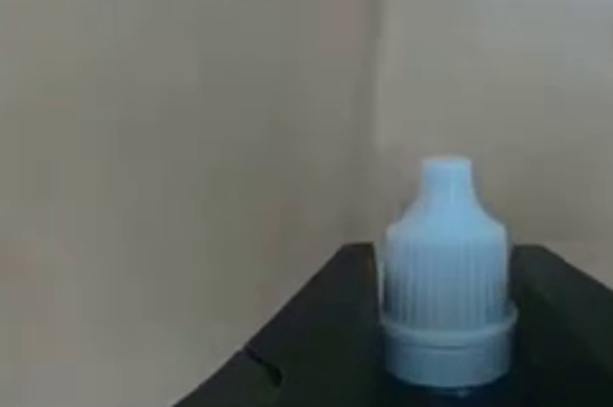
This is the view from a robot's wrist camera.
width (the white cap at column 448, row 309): 1.4 cm.
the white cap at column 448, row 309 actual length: 2.7 cm.
